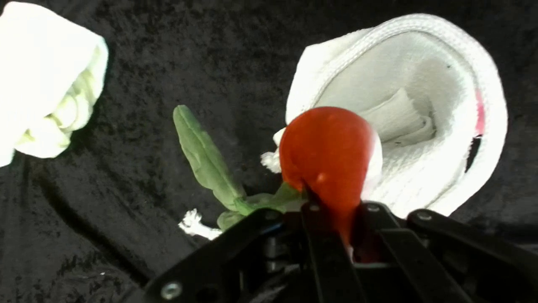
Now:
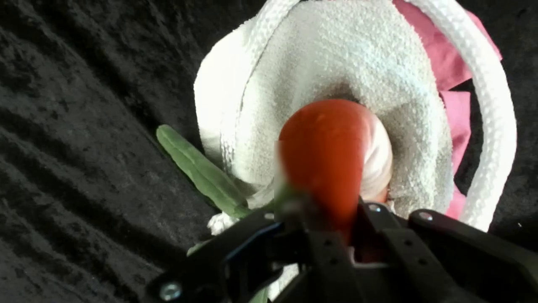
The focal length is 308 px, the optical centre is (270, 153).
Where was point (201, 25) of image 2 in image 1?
[285, 68]
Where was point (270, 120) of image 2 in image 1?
hidden
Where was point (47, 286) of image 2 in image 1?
[109, 196]
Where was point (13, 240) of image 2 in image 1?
[97, 157]
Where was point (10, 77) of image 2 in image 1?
[140, 49]
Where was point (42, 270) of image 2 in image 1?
[110, 185]
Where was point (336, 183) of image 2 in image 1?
moved
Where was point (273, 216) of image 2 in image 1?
on the gripper
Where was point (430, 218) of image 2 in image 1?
on the gripper
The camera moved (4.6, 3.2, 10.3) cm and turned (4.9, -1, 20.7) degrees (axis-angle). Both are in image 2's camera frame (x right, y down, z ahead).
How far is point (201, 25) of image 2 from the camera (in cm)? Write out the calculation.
Match in image 1: (285, 68)
Lens distortion: small
Corrected for the turn = (285, 68) rotated by (-4.9, 1, -20.7) degrees = (264, 94)
Shift in y = 94 - 25 = 69 px
Pixels from centre = 94 - 153 = -59 px
Depth = (focal length * move down - pixels from centre * move ahead) / shift = (308 * 3.2 - (-59) * 10.3) / 69 = (985.6 - (-607.7)) / 69 = 1593.3 / 69 = 23.1 cm
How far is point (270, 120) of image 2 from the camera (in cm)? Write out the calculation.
Match in image 1: hidden, so can't triangulate
Depth ≈ 20.2 cm
